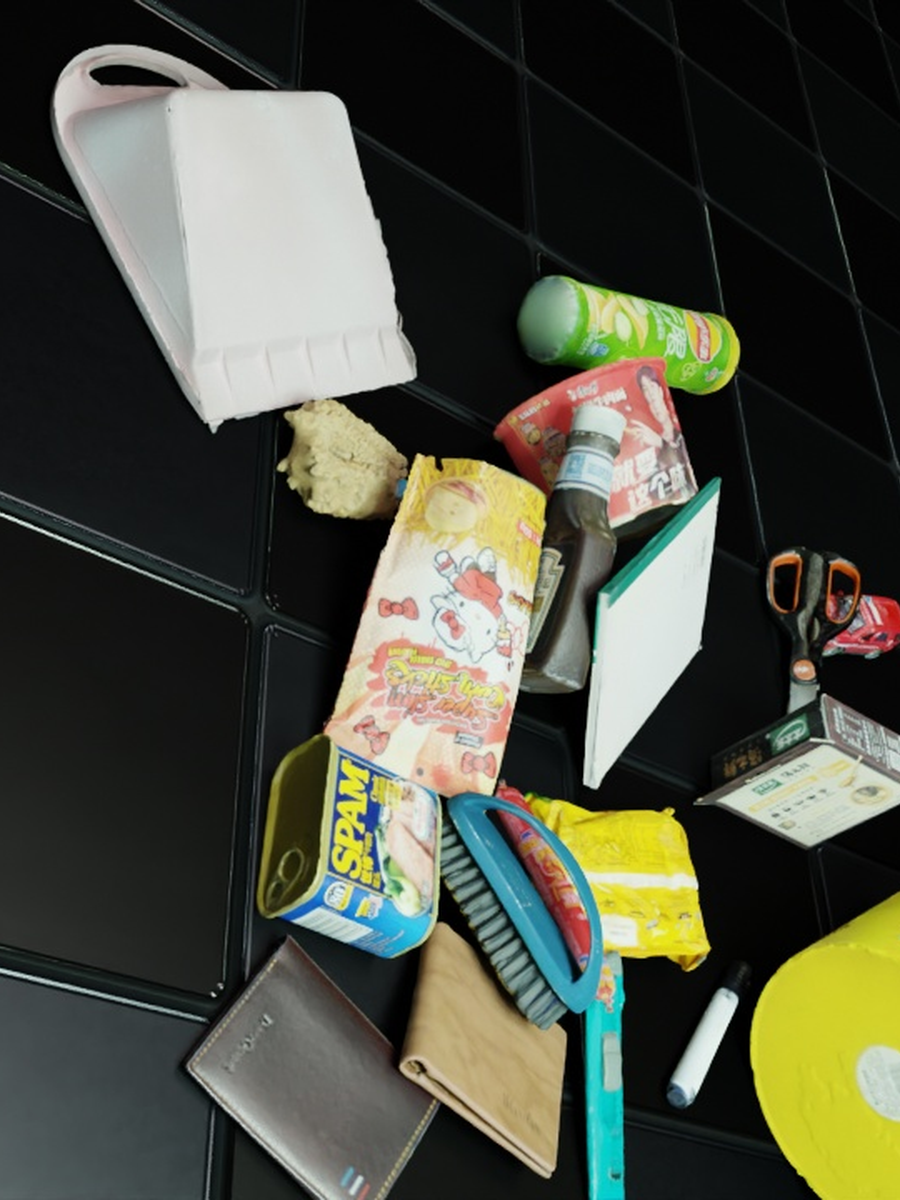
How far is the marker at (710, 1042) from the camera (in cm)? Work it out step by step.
Opposite edges: (740, 962), (675, 1108)
Real size parallel to the image plane ≈ 10.3 cm
Size in the image = √((740 - 675)² + (1108 - 962)²) = 160 px
Focal length ≈ 1530 px
Depth = focal length × real size / size in the image = 1530 × 10.3 / 160 = 98.5 cm
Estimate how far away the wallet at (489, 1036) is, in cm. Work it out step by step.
Opposite edges: (437, 923), (548, 1177)
Real size parallel to the image plane ≈ 15.3 cm
Size in the image = √((548 - 437)² + (1177 - 923)²) = 277 px
Depth = focal length × real size / size in the image = 1530 × 15.3 / 277 = 84.5 cm
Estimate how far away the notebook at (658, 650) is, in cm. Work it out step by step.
Opposite edges: (718, 479), (592, 788)
Real size parallel to the image plane ≈ 23.4 cm
Size in the image = √((718 - 592)² + (788 - 479)²) = 334 px
Depth = focal length × real size / size in the image = 1530 × 23.4 / 334 = 107.2 cm
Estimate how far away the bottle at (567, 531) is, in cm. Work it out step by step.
Opposite edges: (600, 404), (556, 694)
Real size parallel to the image plane ≈ 19.7 cm
Size in the image = √((600 - 556)² + (694 - 404)²) = 293 px
Depth = focal length × real size / size in the image = 1530 × 19.7 / 293 = 102.9 cm
